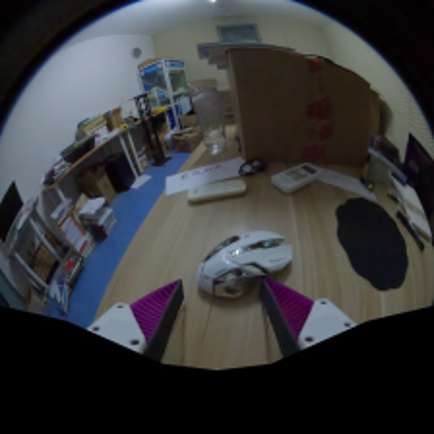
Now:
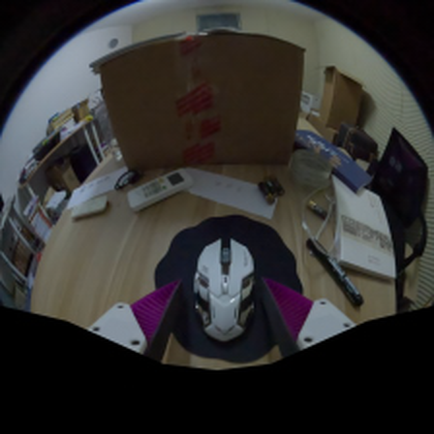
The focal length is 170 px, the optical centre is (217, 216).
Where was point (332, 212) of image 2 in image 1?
[399, 198]
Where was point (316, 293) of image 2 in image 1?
[408, 242]
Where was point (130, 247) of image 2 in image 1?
[303, 222]
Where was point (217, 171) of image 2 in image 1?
[329, 168]
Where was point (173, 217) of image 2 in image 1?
[324, 198]
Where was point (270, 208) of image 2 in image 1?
[372, 194]
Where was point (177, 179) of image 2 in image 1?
[310, 170]
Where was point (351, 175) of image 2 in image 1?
[399, 174]
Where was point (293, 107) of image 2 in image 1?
[369, 125]
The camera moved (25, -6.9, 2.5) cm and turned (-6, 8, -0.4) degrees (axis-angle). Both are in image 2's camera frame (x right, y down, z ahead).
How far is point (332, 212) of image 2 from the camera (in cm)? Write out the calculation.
Match in image 1: (399, 198)
Lens distortion: too large to triangulate
Depth by eye ≈ 28.2 cm
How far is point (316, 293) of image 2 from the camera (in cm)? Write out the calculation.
Match in image 1: (408, 242)
Lens distortion: too large to triangulate
Depth by eye ≈ 18.8 cm
